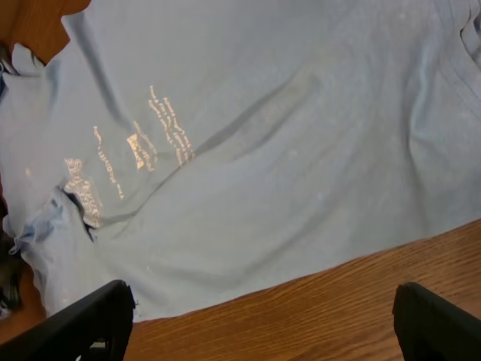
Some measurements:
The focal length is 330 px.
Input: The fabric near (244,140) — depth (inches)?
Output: 11.0
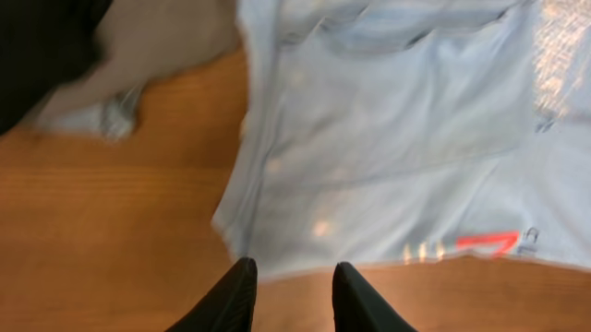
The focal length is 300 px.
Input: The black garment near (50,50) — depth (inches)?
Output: 6.8
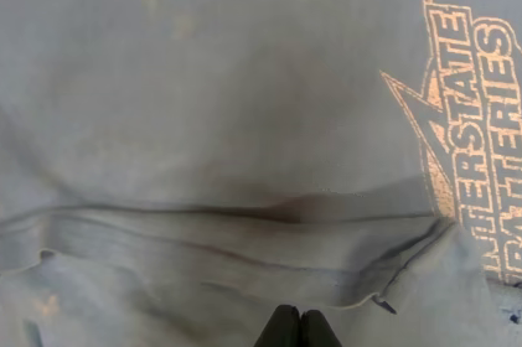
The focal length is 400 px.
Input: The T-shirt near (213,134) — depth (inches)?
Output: 6.7
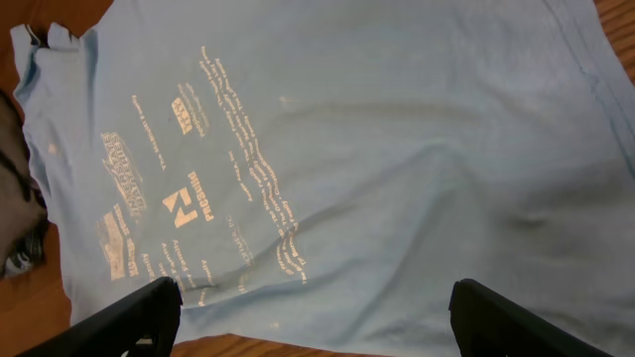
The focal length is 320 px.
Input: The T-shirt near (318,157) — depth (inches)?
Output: 10.7
